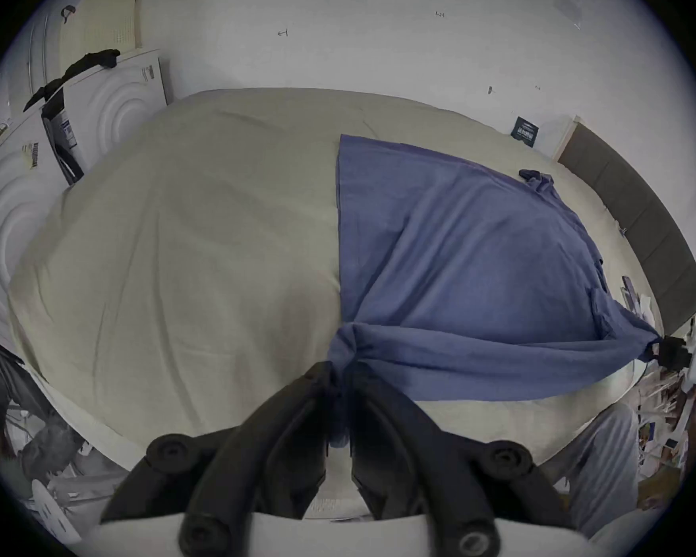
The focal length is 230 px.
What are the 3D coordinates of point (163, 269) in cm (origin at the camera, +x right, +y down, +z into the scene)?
(-20.5, -0.9, 19.5)

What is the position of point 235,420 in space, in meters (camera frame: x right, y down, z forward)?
(-0.088, 0.113, 0.141)

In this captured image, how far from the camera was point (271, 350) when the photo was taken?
0.17 meters

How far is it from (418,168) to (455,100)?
0.89 meters

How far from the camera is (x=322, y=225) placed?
0.25 m

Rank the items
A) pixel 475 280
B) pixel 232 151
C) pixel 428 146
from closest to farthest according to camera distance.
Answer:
pixel 475 280 < pixel 232 151 < pixel 428 146

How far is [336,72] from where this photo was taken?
705 mm

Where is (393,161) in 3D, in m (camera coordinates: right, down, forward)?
(0.074, -0.184, 0.322)

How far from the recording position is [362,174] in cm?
30.3

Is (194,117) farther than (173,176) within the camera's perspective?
Yes

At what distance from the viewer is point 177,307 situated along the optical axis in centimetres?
17.8

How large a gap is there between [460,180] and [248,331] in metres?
0.36

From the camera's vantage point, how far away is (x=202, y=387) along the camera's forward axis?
0.488 ft

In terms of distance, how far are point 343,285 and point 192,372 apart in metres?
0.16

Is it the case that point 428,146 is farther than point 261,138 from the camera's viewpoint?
Yes

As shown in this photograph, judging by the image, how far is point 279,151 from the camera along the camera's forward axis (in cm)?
33.2

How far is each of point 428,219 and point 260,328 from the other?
0.716 feet

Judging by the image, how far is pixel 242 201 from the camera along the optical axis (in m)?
0.26

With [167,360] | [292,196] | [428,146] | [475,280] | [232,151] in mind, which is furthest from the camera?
[428,146]

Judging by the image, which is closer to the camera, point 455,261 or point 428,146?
point 455,261

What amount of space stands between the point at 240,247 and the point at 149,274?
0.12m

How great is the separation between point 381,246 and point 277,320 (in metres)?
0.13

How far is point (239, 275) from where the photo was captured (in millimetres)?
205
